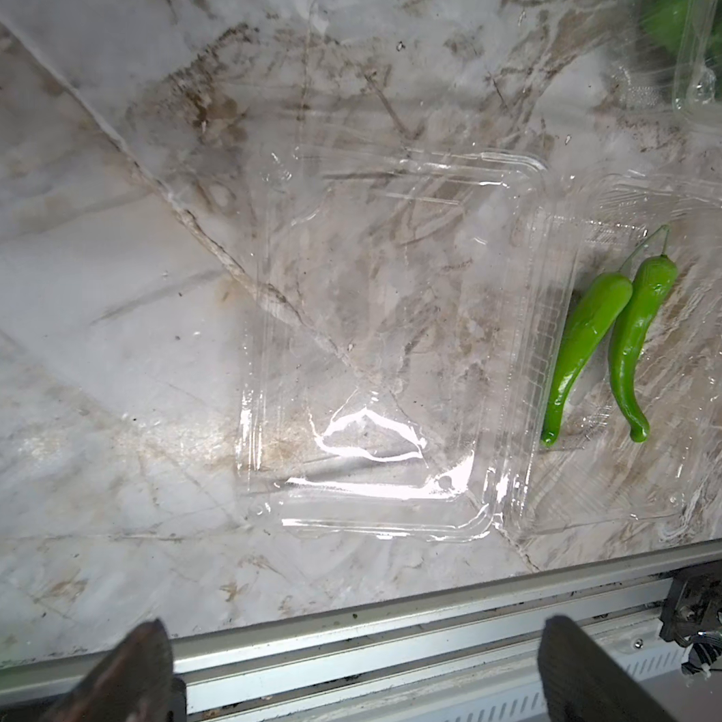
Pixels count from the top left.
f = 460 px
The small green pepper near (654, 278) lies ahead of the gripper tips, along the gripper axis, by 20 cm.
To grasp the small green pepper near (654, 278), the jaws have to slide right.
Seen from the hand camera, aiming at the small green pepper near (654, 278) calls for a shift up.
